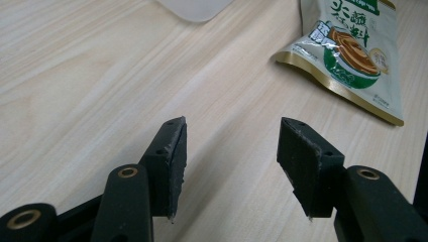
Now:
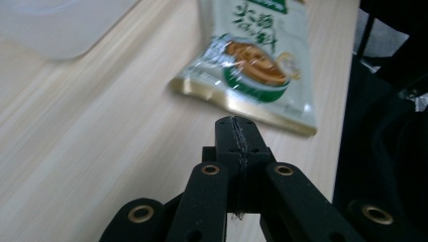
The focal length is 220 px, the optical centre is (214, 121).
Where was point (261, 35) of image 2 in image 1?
[355, 30]
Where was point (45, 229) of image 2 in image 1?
hidden
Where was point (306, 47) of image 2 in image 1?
[395, 48]
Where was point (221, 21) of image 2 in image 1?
[325, 10]
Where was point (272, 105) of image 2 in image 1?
[362, 91]
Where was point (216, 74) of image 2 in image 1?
[319, 52]
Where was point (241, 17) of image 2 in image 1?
[337, 12]
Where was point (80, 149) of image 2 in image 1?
[201, 93]
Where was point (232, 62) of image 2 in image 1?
[334, 44]
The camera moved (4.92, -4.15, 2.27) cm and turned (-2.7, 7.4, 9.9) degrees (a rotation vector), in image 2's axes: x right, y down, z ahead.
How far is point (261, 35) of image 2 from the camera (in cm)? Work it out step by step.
Match in image 1: (355, 30)
Lens distortion: small
Without the rotation = (355, 30) rotated by (2.7, -7.4, -9.9) degrees = (303, 4)
Disparity in x = 303 - 261 = 42 px
Pixels from centre = 303 - 214 = 89 px
Depth = (focal length × move right - pixels from centre × move ahead) / disparity = (220 × 4.92 - 89 × 2.27) / 42 = (1082.4 - 202.03) / 42 = 880.37 / 42 = 21.0 cm
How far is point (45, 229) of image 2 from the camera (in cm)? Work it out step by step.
Match in image 1: hidden, so can't triangulate
Estimated depth ≈ 11.6 cm
